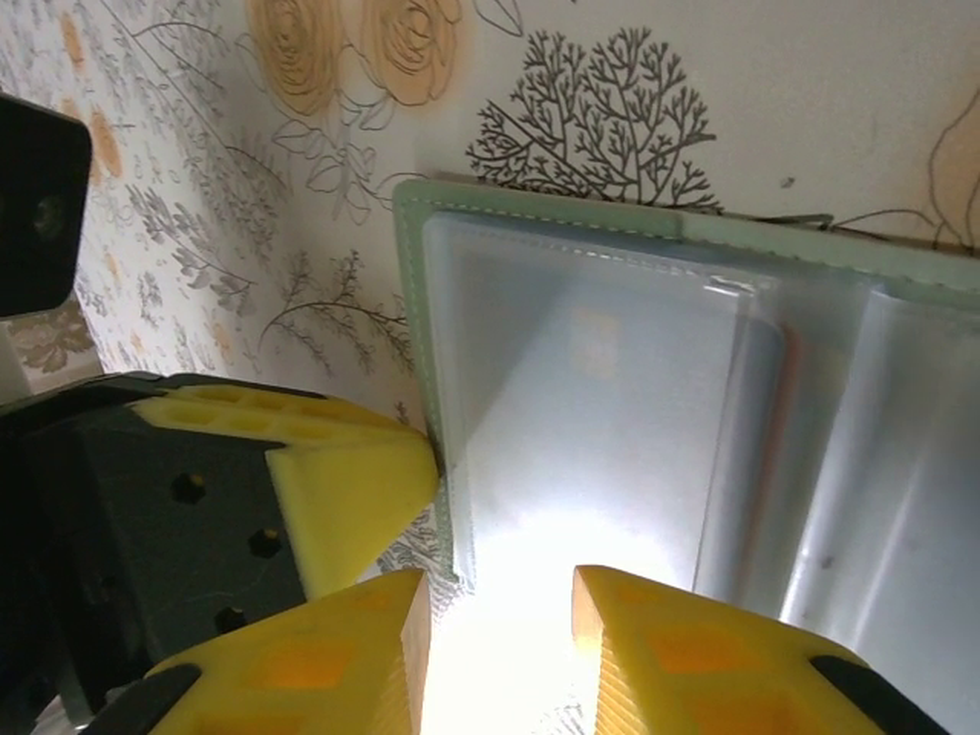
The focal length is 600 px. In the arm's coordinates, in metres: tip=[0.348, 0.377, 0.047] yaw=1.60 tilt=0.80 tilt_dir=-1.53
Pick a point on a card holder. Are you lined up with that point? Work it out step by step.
Card holder: pixel (613, 352)
Where the gripper would land if lowered vertically: (589, 527)
Error right in the picture ≈ 0.003 m
Error up in the picture ≈ 0.037 m
Picture right, in the arm's axes = (cos(yaw), sin(yaw)) = (cos(1.60), sin(1.60)) = (-0.029, 1.000)
Picture up, in the arm's axes = (-sin(yaw), cos(yaw)) = (-1.000, -0.029)
Move = error right × picture right + error up × picture up = 0.003 × (-0.029, 1.000) + 0.037 × (-1.000, -0.029) = (-0.037, 0.002) m
Target = tip + move = (0.348, 0.377) + (-0.037, 0.002) = (0.311, 0.379) m
Distance to move = √((-0.037)² + 0.002²) = 0.037 m
Lined up (within 0.02 m)? 0.037 ≥ 0.02, so no
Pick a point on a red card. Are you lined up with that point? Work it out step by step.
Red card: pixel (780, 411)
Where the gripper would land if lowered vertically: (589, 527)
Error right in the picture ≈ 0.027 m
Error up in the picture ≈ 0.035 m
Picture right, in the arm's axes = (cos(yaw), sin(yaw)) = (cos(1.60), sin(1.60)) = (-0.029, 1.000)
Picture up, in the arm's axes = (-sin(yaw), cos(yaw)) = (-1.000, -0.029)
Move = error right × picture right + error up × picture up = 0.027 × (-0.029, 1.000) + 0.035 × (-1.000, -0.029) = (-0.036, 0.026) m
Target = tip + move = (0.348, 0.377) + (-0.036, 0.026) = (0.312, 0.403) m
Distance to move = √((-0.036)² + 0.026²) = 0.044 m
Lined up (within 0.02 m)? 0.044 ≥ 0.02, so no
